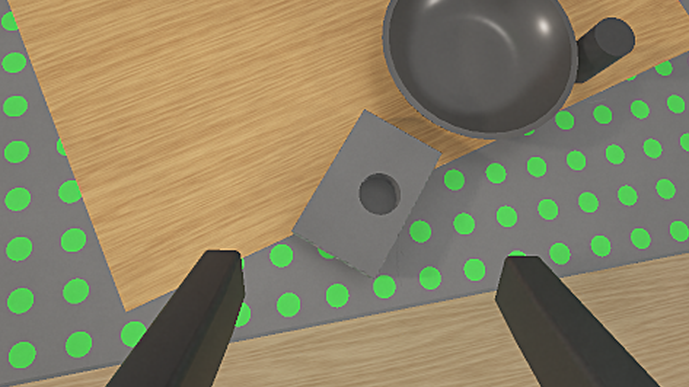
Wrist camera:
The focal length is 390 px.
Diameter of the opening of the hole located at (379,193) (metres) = 0.018
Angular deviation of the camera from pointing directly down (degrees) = 11
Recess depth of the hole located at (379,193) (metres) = 0.010
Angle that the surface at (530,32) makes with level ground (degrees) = 43
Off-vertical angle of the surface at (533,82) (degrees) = 50
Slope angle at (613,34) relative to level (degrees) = 0
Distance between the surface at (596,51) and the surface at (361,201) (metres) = 0.127
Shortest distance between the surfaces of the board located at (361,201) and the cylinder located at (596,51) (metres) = 0.084
